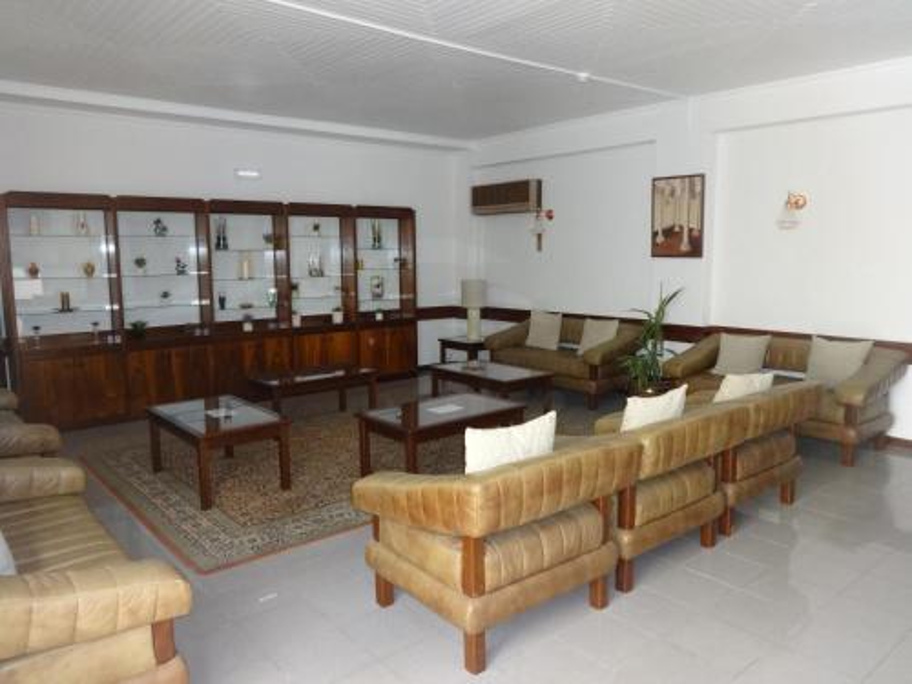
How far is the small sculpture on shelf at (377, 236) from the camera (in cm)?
892.2
